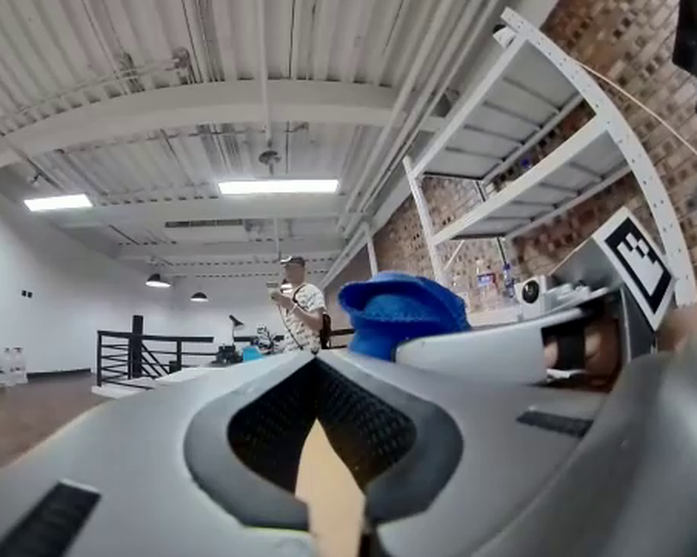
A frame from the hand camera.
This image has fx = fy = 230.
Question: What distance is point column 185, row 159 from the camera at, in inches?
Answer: Point column 185, row 159 sits about 79 in away.

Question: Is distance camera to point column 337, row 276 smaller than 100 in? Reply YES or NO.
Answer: NO

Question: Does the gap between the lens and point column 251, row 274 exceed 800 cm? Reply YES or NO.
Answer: NO

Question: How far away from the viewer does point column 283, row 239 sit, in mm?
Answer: It's about 4423 mm away.

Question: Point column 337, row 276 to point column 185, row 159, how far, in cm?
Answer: About 385 cm apart.

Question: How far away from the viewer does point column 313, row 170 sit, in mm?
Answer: Looks like 2677 mm.

